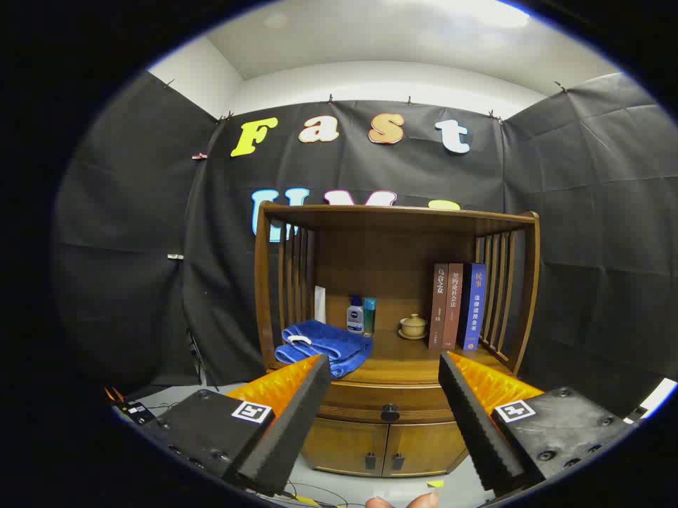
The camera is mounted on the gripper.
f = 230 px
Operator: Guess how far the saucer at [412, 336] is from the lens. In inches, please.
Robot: about 24.2 in
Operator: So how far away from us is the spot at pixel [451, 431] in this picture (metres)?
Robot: about 0.323 m
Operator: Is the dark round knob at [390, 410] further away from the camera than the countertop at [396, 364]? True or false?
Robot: false
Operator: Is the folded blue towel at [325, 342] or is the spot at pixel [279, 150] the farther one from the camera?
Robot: the spot at pixel [279, 150]
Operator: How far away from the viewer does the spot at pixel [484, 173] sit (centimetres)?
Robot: about 101.6 cm
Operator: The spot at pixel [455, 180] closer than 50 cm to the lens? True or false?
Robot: false
